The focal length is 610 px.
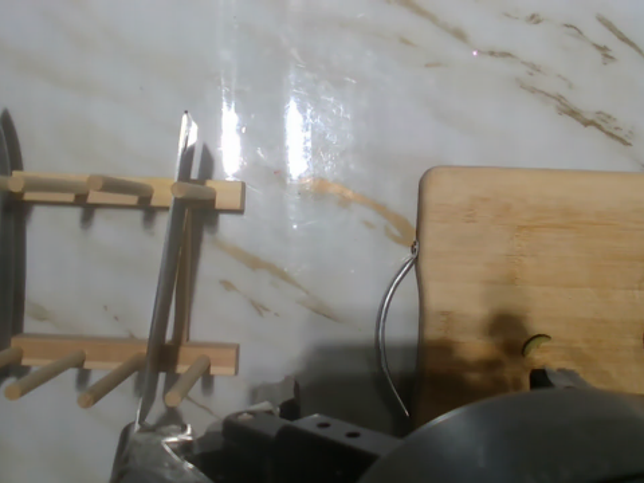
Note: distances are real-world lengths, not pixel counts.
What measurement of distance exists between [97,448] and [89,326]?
0.09 m

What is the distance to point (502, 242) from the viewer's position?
1.356 ft

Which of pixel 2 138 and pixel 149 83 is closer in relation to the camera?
pixel 2 138

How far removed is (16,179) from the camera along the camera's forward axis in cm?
31.1

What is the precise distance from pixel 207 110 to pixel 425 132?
15.4 centimetres

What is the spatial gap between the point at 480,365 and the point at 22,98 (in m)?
0.37

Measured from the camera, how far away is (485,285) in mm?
414

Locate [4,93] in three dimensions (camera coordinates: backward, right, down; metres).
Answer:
(-0.421, -0.222, -0.104)

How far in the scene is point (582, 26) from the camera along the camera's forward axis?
43.0 centimetres

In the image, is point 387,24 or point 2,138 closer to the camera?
point 2,138

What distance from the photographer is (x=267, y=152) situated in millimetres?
426

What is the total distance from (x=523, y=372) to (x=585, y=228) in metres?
0.10

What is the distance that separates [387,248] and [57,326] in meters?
0.24

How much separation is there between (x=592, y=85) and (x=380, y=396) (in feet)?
0.86

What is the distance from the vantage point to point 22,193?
404mm

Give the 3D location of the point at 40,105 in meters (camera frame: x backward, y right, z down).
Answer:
(-0.422, -0.197, -0.095)

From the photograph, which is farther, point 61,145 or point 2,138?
point 61,145

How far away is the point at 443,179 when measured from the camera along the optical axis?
1.349 feet

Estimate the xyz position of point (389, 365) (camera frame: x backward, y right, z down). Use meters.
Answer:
(-0.431, 0.048, 0.088)

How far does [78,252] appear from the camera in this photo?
0.42 metres

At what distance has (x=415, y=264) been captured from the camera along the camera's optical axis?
42.4 centimetres
